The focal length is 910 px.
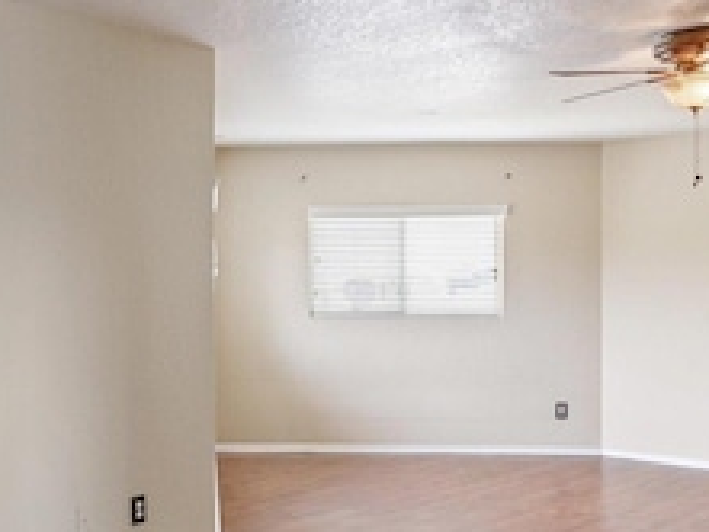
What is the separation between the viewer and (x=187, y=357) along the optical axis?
13.6 feet

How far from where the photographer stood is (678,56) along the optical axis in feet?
14.0

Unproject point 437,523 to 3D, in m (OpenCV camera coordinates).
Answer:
(0.42, 1.43, 5.29)

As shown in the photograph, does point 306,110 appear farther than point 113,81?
Yes

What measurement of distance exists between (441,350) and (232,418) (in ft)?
5.69

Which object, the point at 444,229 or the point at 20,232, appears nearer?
the point at 20,232

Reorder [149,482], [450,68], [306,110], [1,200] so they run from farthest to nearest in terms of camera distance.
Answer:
[306,110], [450,68], [149,482], [1,200]

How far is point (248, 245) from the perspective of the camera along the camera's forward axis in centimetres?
736

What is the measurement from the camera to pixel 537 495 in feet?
20.3

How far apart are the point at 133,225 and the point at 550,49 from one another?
2.11m

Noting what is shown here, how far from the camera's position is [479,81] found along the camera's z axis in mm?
5229

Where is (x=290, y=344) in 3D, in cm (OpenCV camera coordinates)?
(-55, 63, 741)

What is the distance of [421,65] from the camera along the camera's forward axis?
15.6 feet

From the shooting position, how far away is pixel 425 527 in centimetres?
521

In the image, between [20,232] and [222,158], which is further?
[222,158]

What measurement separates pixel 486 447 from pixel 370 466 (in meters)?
1.15

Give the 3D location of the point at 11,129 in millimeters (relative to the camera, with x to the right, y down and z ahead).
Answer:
(-1334, -536, 3376)

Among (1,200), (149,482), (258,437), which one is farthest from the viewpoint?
(258,437)

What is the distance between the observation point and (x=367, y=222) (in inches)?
296

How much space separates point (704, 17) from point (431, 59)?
1130mm

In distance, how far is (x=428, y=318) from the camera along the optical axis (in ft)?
24.9

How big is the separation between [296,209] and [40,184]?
402cm

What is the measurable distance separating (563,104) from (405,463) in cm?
280
